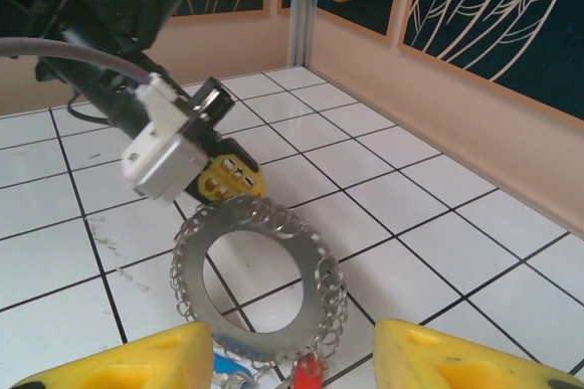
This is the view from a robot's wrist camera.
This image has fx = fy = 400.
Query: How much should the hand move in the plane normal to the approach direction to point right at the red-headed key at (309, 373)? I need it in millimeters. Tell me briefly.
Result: The gripper should go 16mm to the right and 189mm down.
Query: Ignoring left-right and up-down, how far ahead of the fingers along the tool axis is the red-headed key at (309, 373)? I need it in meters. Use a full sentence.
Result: Projected onto the approach axis, the distance from the fingertips to the red-headed key at (309, 373) comes to 0.147m.
